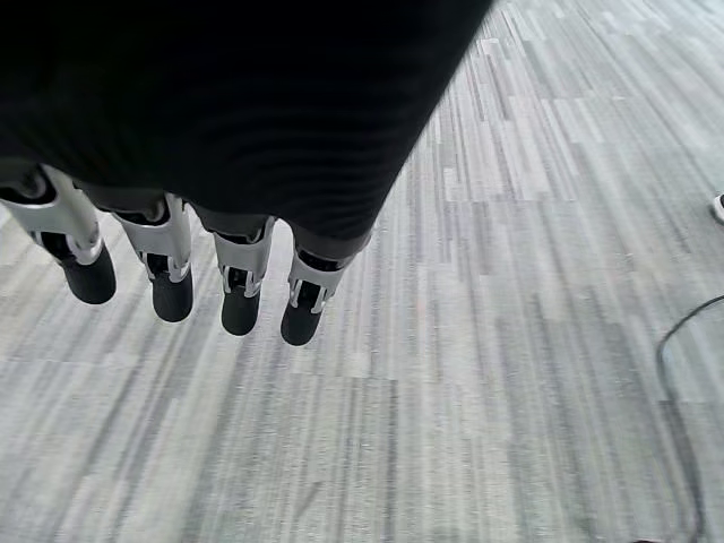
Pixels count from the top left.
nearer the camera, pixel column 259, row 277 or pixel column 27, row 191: Pixel column 27, row 191
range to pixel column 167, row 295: 15 cm
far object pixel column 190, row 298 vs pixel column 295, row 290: Pixel column 190, row 298
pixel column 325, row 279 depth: 11 cm
